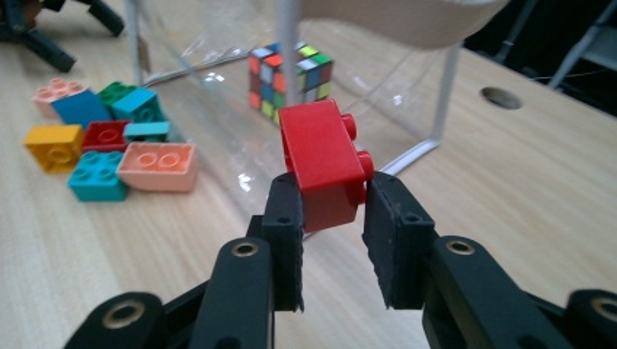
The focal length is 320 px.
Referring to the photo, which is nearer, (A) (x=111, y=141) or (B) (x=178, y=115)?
(A) (x=111, y=141)

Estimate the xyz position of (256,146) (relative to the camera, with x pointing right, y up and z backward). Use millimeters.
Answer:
(-46, 26, -284)

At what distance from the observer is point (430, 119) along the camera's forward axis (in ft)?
1.098

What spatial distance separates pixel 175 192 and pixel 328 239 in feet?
0.395

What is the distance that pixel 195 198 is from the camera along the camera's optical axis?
0.239m

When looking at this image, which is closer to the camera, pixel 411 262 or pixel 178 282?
pixel 411 262

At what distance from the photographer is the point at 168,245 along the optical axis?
21.1 cm

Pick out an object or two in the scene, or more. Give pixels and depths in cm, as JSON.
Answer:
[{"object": "red brick", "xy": [320, 162], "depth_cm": 9.3}]

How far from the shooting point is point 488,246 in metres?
0.235

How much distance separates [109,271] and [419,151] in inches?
10.23

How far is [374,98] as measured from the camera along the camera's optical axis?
35.9cm

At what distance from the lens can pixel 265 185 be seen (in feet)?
0.835

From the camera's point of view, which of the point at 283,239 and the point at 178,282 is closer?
the point at 283,239

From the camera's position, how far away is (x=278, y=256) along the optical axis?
7.2 centimetres

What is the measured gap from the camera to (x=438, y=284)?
0.216ft

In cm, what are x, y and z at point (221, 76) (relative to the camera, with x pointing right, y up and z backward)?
(-9.7, 11.1, -35.7)

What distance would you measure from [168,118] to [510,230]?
311 millimetres

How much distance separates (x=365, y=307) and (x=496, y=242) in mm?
119
